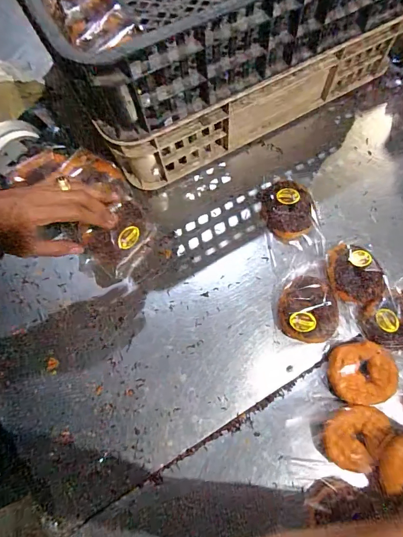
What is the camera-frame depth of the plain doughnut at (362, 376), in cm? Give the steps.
Edges: (326, 372), (398, 372)
Physical size parallel to the image plane ≈ 11.4 cm
Size in pixels = 398 - 326 = 72 px
Focal length ≈ 340 px
Distance from the camera = focal length × physical size / size in pixels = 340 × 11.4 / 72 = 53.8 cm
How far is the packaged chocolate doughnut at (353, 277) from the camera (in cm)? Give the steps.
Edges: (357, 245), (357, 305)
Physical size parallel to the image plane ≈ 10.1 cm
Size in pixels = 305 - 245 = 60 px
Distance from the camera = focal length × physical size / size in pixels = 340 × 10.1 / 60 = 57.2 cm
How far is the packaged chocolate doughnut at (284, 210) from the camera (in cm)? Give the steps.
Edges: (287, 179), (287, 241)
Physical size parallel to the image plane ≈ 11.0 cm
Size in pixels = 241 - 179 = 62 px
Distance from the camera = focal length × physical size / size in pixels = 340 × 11.0 / 62 = 60.3 cm
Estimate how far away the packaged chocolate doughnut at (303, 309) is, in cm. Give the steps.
Edges: (307, 275), (307, 343)
Physical size parallel to the image plane ≈ 11.1 cm
Size in pixels = 343 - 275 = 68 px
Distance from the camera = focal length × physical size / size in pixels = 340 × 11.1 / 68 = 55.5 cm
